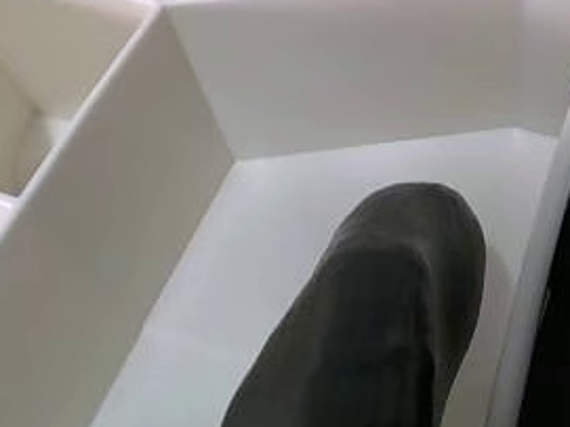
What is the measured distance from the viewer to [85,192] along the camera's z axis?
0.120 metres

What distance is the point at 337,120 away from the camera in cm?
13.9

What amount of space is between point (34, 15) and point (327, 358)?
0.330ft

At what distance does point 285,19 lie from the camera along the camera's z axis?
0.125 m

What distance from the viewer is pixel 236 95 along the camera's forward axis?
13.8 centimetres

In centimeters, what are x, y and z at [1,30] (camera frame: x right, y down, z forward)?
(-4.6, -3.1, 15.0)

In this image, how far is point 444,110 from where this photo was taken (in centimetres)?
13.2

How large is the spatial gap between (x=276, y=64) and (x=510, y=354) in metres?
0.070

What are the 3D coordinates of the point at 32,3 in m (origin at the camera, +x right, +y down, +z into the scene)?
(-0.040, -0.034, 0.143)

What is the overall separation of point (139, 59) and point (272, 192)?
3.2 cm

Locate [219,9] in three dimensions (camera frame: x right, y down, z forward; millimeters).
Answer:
(-9, -30, 126)

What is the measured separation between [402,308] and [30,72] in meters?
0.108

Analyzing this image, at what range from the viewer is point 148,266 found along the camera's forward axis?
136mm

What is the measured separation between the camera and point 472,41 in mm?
119

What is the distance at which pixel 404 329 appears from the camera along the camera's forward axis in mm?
65

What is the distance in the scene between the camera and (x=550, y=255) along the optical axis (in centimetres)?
8.4

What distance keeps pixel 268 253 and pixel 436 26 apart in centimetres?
4.5
